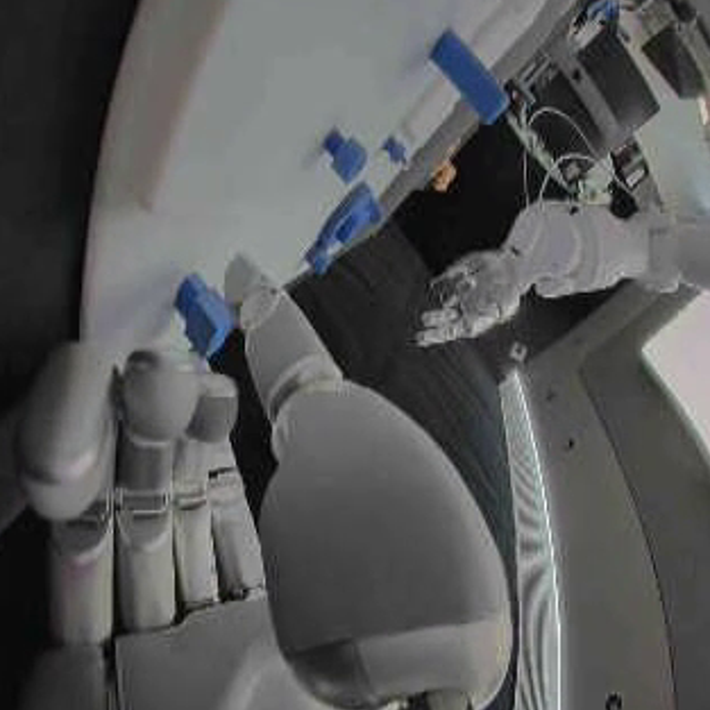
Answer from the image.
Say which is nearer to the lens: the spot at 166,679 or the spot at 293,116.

the spot at 166,679

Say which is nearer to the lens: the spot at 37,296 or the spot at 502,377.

the spot at 37,296

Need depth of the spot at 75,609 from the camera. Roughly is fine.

about 0.04 m

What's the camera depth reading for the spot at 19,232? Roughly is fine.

about 0.04 m

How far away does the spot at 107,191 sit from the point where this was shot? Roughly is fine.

about 0.06 m

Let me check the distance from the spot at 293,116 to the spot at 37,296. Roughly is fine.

about 0.09 m

